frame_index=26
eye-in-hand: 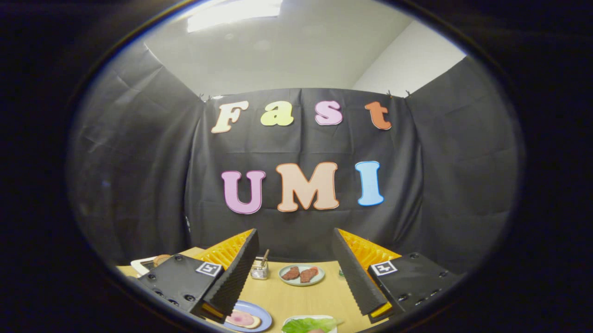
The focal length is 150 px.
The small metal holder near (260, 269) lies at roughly 20.0 inches from the camera.
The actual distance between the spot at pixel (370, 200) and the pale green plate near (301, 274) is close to 23.0 inches.
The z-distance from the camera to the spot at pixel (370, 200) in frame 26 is 31.2 inches.
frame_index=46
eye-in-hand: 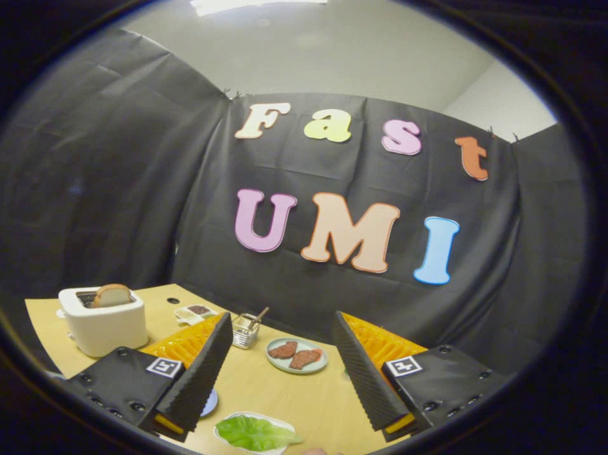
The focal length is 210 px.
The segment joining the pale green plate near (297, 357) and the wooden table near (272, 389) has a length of 6.8 inches.
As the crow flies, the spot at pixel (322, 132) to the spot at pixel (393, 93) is 60.2 inches.
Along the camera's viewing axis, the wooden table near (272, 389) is 14.4 inches out.
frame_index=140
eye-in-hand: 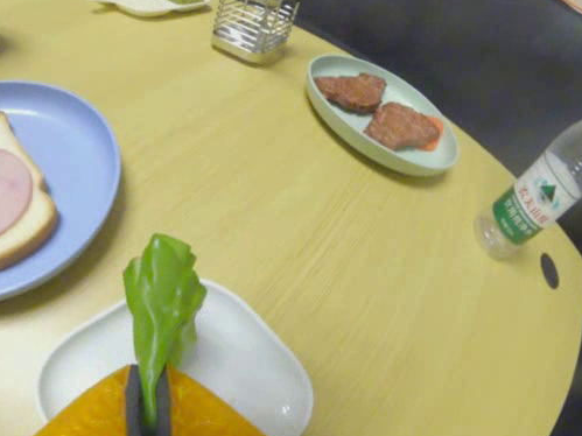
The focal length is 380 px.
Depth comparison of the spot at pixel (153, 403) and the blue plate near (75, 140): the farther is the blue plate near (75, 140).
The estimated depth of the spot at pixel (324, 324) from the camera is 10.5 inches.
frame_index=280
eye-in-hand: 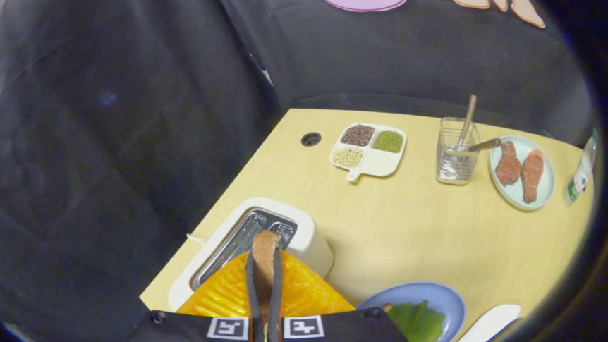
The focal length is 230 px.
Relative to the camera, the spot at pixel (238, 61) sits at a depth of 27.8 inches.
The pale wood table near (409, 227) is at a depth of 14.4 inches.
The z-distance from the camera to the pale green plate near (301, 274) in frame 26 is 20.8 inches.
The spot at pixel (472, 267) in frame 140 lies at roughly 14.4 inches from the camera.
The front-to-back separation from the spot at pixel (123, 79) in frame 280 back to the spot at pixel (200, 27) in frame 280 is 4.7 inches.
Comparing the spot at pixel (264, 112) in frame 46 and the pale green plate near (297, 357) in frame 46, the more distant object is the spot at pixel (264, 112) in frame 46.
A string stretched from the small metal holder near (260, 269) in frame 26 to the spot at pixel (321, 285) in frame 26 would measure 10.8 inches.
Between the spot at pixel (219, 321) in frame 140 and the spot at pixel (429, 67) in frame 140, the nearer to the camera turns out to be the spot at pixel (219, 321) in frame 140.
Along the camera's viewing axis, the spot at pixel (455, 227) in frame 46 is 26.5 inches out.
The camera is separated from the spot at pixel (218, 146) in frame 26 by 38.7 inches.
